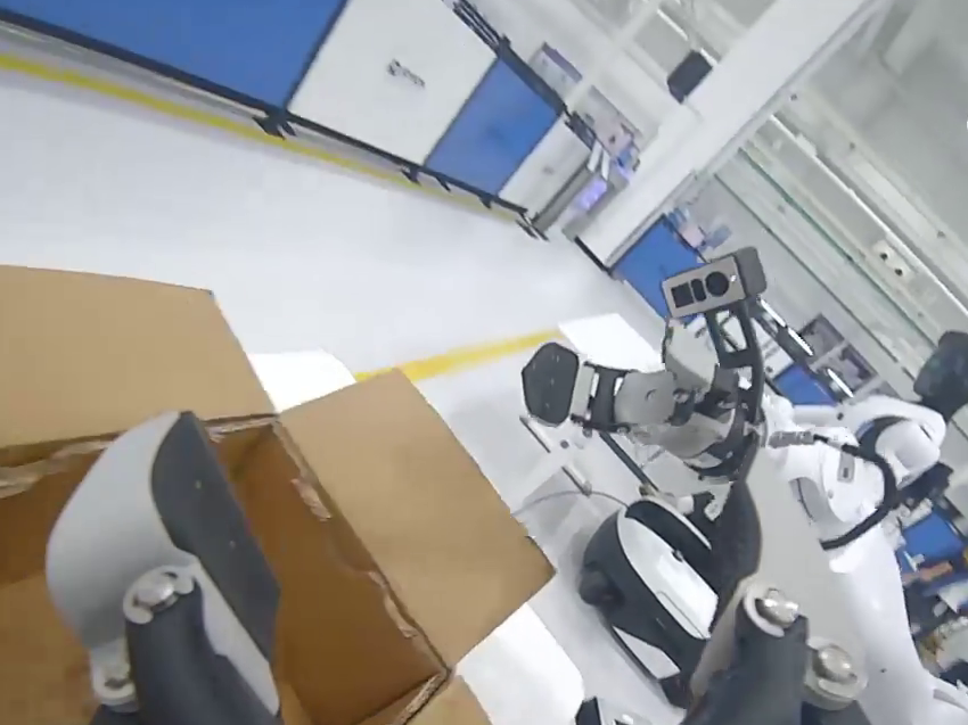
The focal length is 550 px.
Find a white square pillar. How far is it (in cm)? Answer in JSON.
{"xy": [762, 55], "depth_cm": 557.5}
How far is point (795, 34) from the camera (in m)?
5.39
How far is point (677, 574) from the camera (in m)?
1.86
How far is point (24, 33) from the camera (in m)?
1.79
